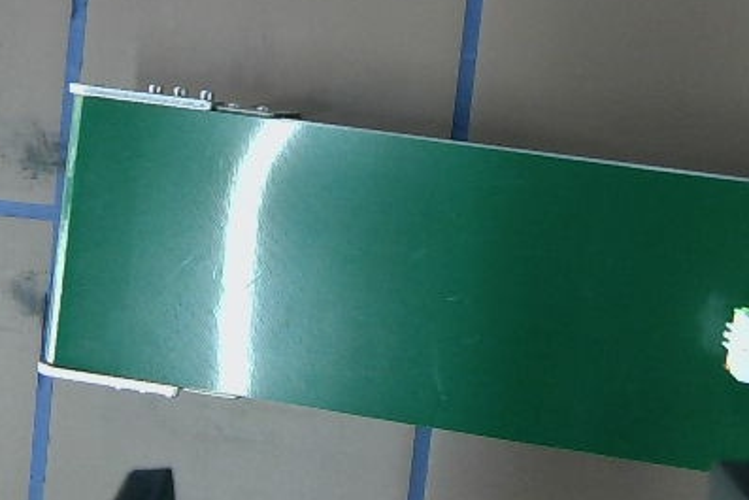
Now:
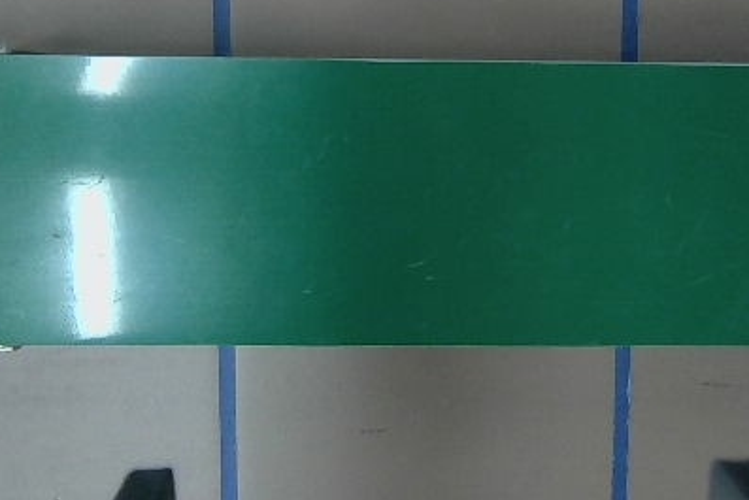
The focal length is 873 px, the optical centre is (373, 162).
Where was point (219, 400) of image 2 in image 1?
[411, 472]
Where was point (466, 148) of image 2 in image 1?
[713, 267]
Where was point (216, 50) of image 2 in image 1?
[453, 127]
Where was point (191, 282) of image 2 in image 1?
[413, 360]
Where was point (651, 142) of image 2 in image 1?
out of view
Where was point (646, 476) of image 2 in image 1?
out of view
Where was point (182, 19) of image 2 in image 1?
[424, 94]
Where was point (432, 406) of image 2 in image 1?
out of view
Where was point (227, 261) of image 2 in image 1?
[451, 345]
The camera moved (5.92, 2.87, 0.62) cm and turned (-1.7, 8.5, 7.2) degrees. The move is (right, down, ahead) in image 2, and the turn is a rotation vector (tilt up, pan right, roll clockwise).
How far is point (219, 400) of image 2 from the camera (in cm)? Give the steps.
In image 1: (411, 472)
Lens distortion: small
Without the rotation = (411, 472) rotated by (1.7, -8.5, -7.2) degrees = (318, 445)
Parallax in x = 318 − 219 = 99 px
Pixels from centre = 318 − 373 = -55 px
Depth = (focal length × move right − pixels from centre × move ahead) / parallax = (873 × 5.92 − (-55) × 0.62) / 99 = (5168.16 − (-34.1)) / 99 = 5202.26 / 99 = 52.5 cm
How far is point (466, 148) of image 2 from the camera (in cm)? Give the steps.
In image 1: (713, 267)
Lens distortion: small
Without the rotation = (713, 267) rotated by (1.7, -8.5, -7.2) degrees = (579, 203)
Parallax in x = 579 − 466 = 113 px
Pixels from centre = 579 − 373 = 206 px
Depth = (focal length × move right − pixels from centre × move ahead) / parallax = (873 × 5.92 − 206 × 0.62) / 113 = (5168.16 − 127.72) / 113 = 5040.44 / 113 = 44.6 cm
